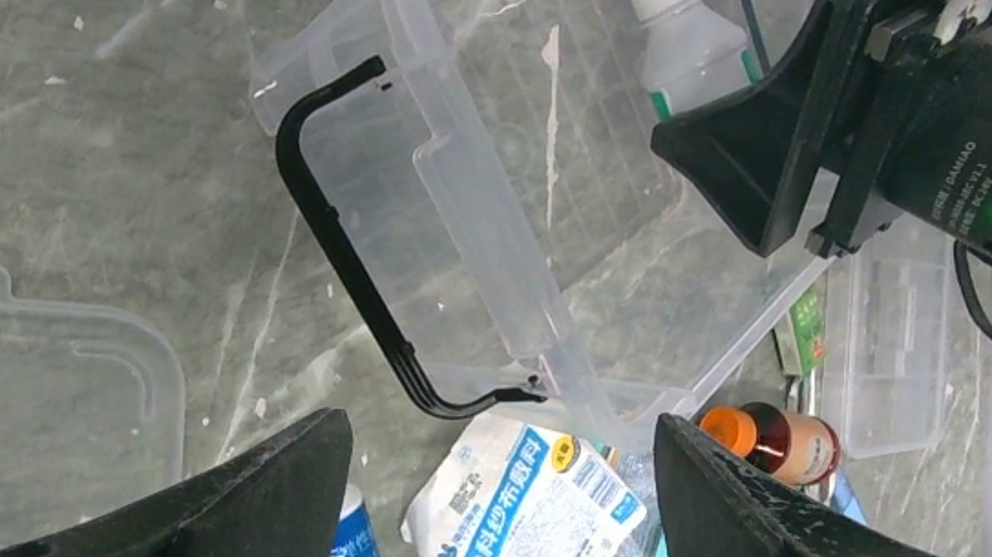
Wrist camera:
How far is it, along the gripper's heading, from the fingertips to the orange cap?
14.1 centimetres.
quick check: the white bottle at 698,57 left or right of the tool tip
Right.
If we only count the gripper's forward direction, how far is the white bottle at 698,57 from the fingertips?
19.3 centimetres.
How far forward until the jaws are level with the white packet at 523,517?
6.5 centimetres.
Which way to the orange cap from the tool tip, left or right?
Right.
